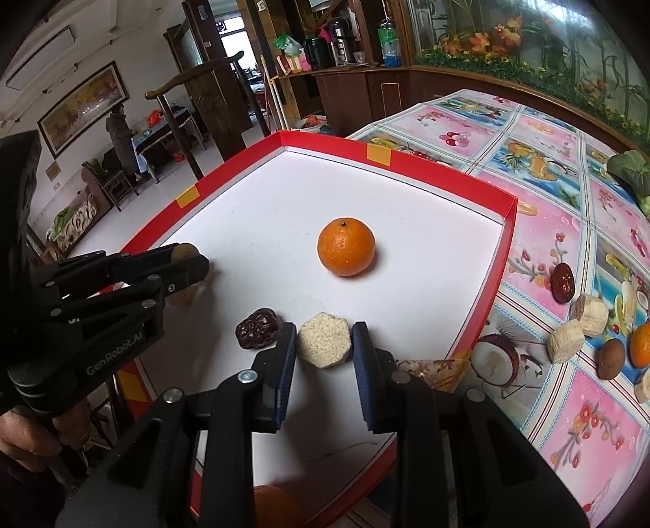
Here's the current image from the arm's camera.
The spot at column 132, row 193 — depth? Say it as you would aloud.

two hundred eighty-four centimetres

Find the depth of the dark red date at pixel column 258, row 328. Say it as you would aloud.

twelve centimetres

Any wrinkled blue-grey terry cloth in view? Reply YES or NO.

NO

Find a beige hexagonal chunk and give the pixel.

column 325, row 345

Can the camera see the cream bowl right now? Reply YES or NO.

NO

